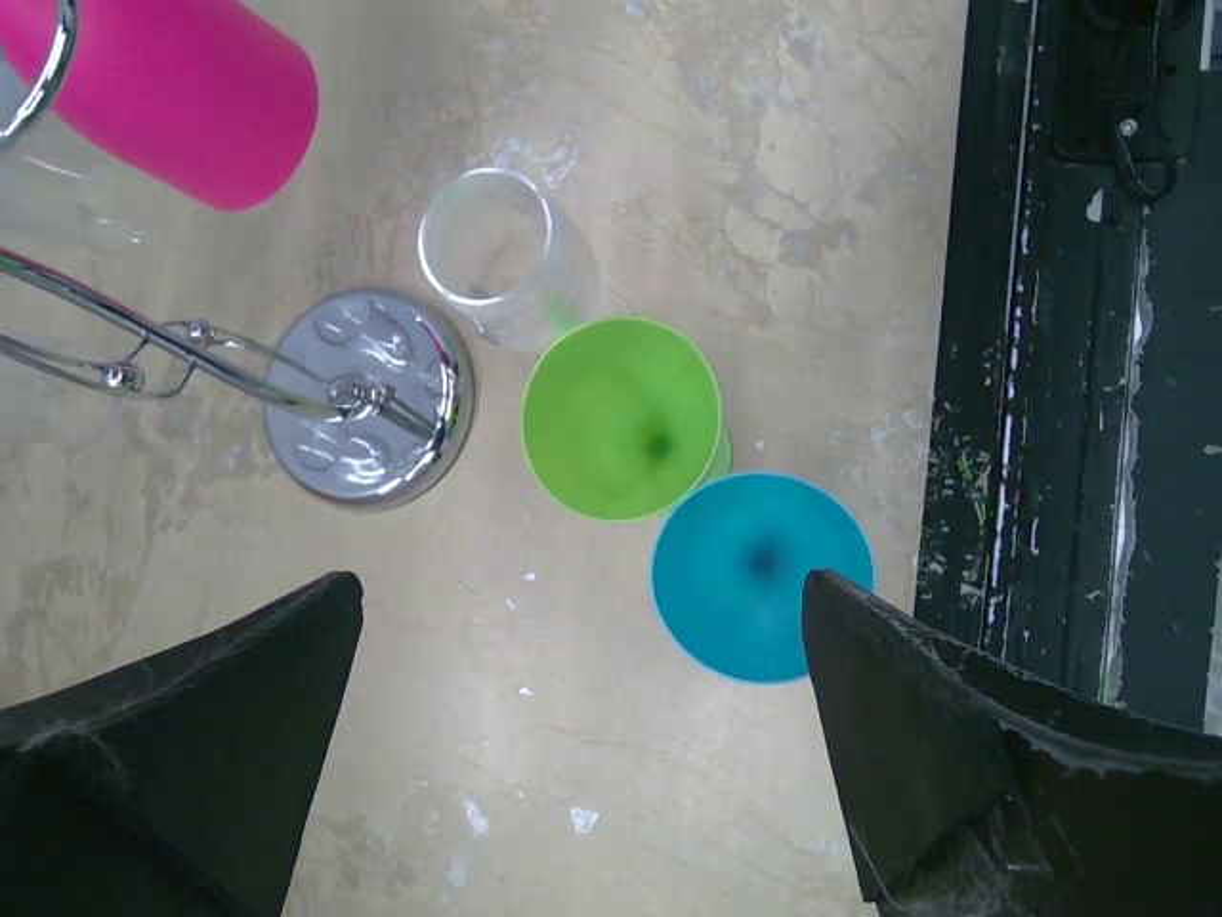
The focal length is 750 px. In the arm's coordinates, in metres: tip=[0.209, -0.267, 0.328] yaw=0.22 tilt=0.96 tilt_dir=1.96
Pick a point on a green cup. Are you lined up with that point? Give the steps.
Green cup: pixel (621, 409)
Going straight down, the gripper lands at: (693, 568)
Offset right in the image ≈ -0.039 m
Offset up in the image ≈ 0.078 m
Image right, in the arm's axes = (cos(yaw), sin(yaw)) = (cos(0.22), sin(0.22)) = (0.976, 0.218)
Image up, in the arm's axes = (-sin(yaw), cos(yaw)) = (-0.218, 0.976)
Move = offset right × image right + offset up × image up = -0.039 × (0.976, 0.218) + 0.078 × (-0.218, 0.976) = (-0.055, 0.068) m
Target = tip + move = (0.209, -0.267) + (-0.055, 0.068) = (0.154, -0.199) m
Distance to move = √((-0.055)² + 0.068²) = 0.087 m
Lined up (within 0.02 m)? 0.087 ≥ 0.02, so no
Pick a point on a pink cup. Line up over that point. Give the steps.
Pink cup: pixel (188, 90)
Going straight down, the gripper lands at: (693, 568)
Offset right in the image ≈ -0.173 m
Offset up in the image ≈ 0.176 m
Image right, in the arm's axes = (cos(yaw), sin(yaw)) = (cos(0.22), sin(0.22)) = (0.976, 0.218)
Image up, in the arm's axes = (-sin(yaw), cos(yaw)) = (-0.218, 0.976)
Move = offset right × image right + offset up × image up = -0.173 × (0.976, 0.218) + 0.176 × (-0.218, 0.976) = (-0.207, 0.134) m
Target = tip + move = (0.209, -0.267) + (-0.207, 0.134) = (0.002, -0.133) m
Distance to move = √((-0.207)² + 0.134²) = 0.247 m
Lined up already (within 0.02 m)? 0.247 ≥ 0.02, so no
